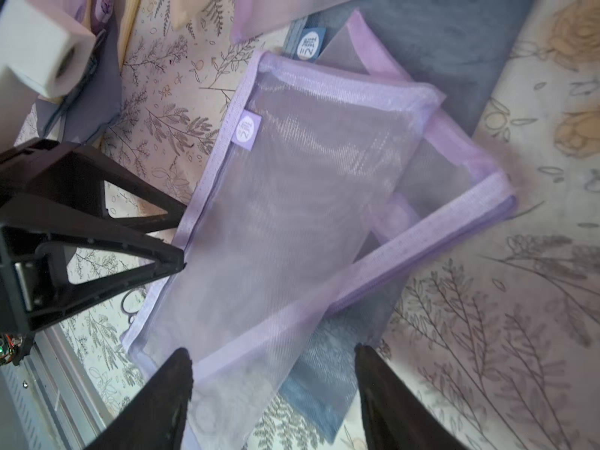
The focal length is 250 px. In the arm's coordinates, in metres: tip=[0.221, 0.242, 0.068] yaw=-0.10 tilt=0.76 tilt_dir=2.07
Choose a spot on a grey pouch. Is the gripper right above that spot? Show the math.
Grey pouch: pixel (322, 386)
Where the gripper would land: (321, 328)
Gap right in the picture ≈ -0.001 m
Gap up in the picture ≈ -0.030 m
Picture right, in the arm's axes = (cos(yaw), sin(yaw)) = (cos(-0.10), sin(-0.10)) = (0.995, -0.100)
Picture up, in the arm's axes = (-sin(yaw), cos(yaw)) = (0.100, 0.995)
Move = gap right * picture right + gap up * picture up = -0.001 * (0.995, -0.100) + (-0.030) * (0.100, 0.995) = (-0.004, -0.030) m
Target = tip + move = (0.221, 0.242) + (-0.004, -0.030) = (0.217, 0.212) m
Length of the move = sqrt((-0.004)^2 + (-0.030)^2) = 0.030 m
Lined up (within 0.02 m)? 0.030 >= 0.02, so no
